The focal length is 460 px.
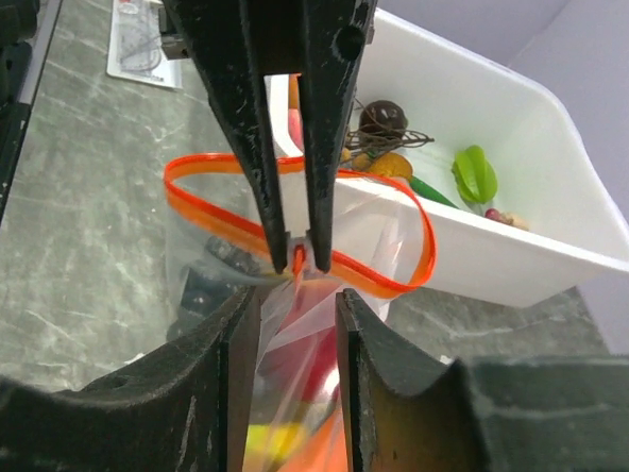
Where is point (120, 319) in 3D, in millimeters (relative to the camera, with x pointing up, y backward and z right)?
(-67, -366, -155)

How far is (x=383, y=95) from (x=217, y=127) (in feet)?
0.76

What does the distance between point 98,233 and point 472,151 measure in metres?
0.51

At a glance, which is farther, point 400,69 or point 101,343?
point 400,69

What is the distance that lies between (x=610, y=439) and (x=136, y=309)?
0.39m

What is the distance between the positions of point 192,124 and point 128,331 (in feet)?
0.85

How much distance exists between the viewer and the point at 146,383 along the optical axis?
0.07 m

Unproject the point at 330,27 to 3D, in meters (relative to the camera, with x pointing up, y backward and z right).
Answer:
(0.053, -0.118, 0.004)

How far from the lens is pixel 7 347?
0.32 meters

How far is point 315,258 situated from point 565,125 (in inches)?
22.55

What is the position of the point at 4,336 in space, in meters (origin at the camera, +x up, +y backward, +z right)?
(-0.072, -0.325, -0.221)

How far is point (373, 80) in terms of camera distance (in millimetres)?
610

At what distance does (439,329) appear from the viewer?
50.5cm

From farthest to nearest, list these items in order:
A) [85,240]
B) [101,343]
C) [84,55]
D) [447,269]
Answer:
[84,55]
[447,269]
[85,240]
[101,343]

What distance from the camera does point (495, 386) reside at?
3.2cm

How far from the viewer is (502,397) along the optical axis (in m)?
0.03

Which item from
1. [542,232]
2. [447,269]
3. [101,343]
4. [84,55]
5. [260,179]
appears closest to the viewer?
[260,179]

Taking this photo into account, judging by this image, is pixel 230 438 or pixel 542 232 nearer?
pixel 230 438

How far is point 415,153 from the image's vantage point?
0.67 meters

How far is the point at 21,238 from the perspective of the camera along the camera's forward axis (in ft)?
1.21

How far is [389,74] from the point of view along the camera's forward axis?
1.983 ft

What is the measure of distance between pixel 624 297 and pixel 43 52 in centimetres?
76.8

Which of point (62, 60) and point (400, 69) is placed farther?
point (400, 69)
